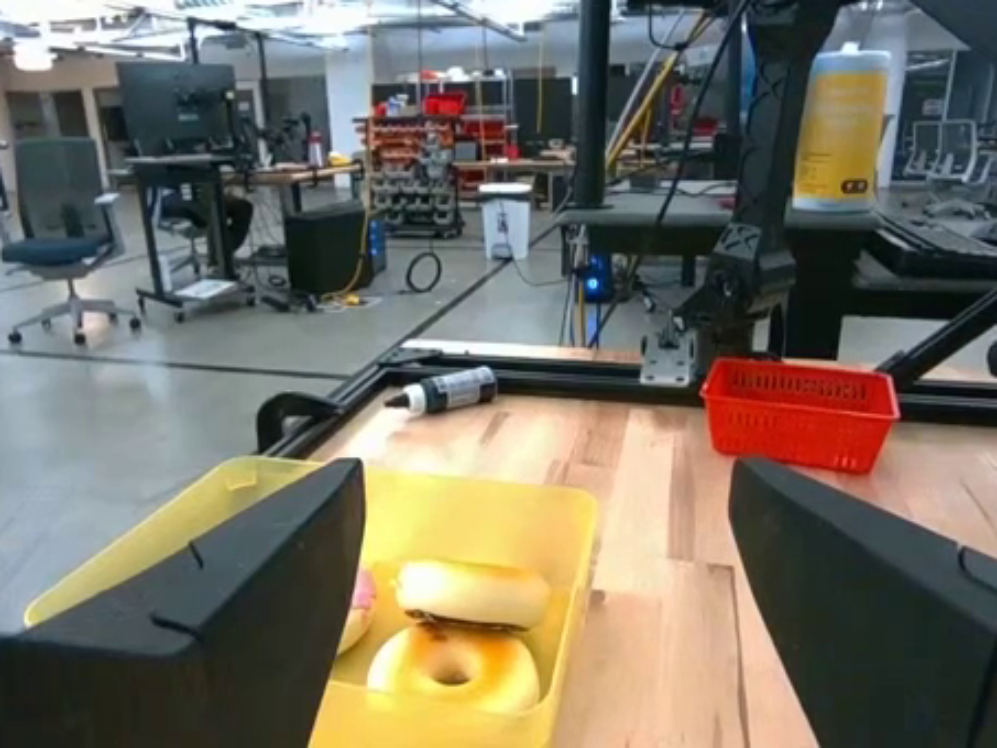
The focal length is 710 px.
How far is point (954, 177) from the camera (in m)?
4.187
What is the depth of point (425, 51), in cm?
534.1
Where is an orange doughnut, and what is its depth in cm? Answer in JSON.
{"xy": [465, 667], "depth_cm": 34.5}
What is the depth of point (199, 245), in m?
5.265
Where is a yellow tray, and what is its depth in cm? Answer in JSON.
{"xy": [434, 515], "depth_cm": 46.8}
